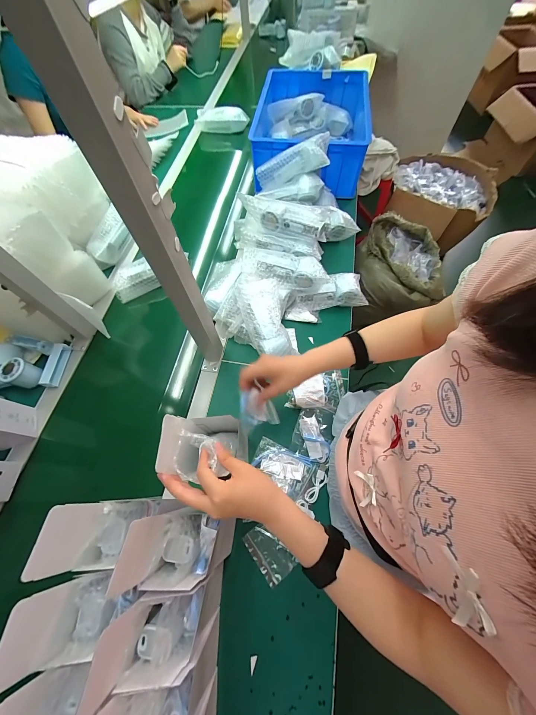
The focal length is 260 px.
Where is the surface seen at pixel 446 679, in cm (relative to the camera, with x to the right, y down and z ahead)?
(15.4, 27.8, 22.8)

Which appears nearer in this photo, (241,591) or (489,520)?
(489,520)

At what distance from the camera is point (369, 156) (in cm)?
110.6

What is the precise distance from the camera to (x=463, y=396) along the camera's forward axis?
0.206 m

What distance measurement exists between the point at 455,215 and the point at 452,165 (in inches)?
15.40

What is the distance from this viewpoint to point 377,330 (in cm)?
41.3

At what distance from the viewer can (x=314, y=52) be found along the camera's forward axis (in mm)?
951

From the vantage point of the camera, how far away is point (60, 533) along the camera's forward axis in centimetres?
29.4

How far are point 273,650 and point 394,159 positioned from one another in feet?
5.270

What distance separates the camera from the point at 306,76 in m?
0.863

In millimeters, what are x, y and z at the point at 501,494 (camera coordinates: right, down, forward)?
(150, 88, 170)

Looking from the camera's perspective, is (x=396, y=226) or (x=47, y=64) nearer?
(x=47, y=64)

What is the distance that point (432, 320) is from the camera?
0.366 metres

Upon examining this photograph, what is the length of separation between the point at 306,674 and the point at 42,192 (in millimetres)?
1011

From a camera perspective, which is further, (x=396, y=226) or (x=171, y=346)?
(x=396, y=226)

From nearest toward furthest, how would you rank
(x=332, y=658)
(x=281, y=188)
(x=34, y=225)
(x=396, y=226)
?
(x=332, y=658) < (x=34, y=225) < (x=281, y=188) < (x=396, y=226)

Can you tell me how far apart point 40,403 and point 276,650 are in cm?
65.2

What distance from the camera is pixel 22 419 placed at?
53.9 centimetres

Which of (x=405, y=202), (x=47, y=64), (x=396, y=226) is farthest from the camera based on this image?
(x=405, y=202)

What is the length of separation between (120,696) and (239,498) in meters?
0.211

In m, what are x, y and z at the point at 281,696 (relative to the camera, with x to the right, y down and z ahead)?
(0.020, 0.497, 0.387)

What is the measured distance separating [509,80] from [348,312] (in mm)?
2468

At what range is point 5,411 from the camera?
1.676ft
